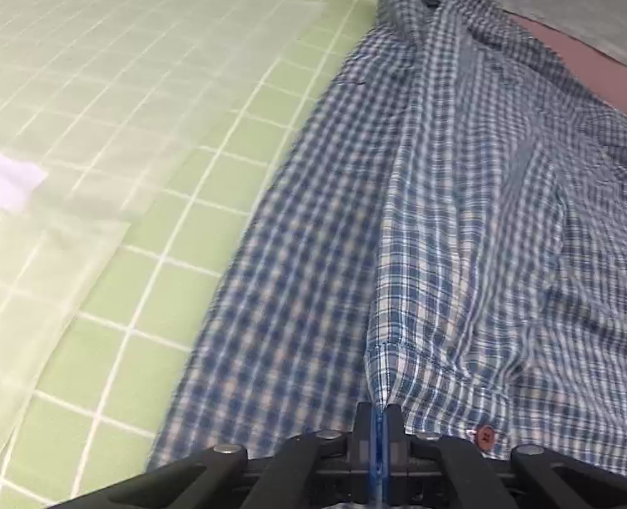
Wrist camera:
Can you estimate how far the spot at (601, 328) is from the spot at (536, 405)? [centimeters]
9.7 cm
Find the green gridded mat and give the pixel.
(162, 256)
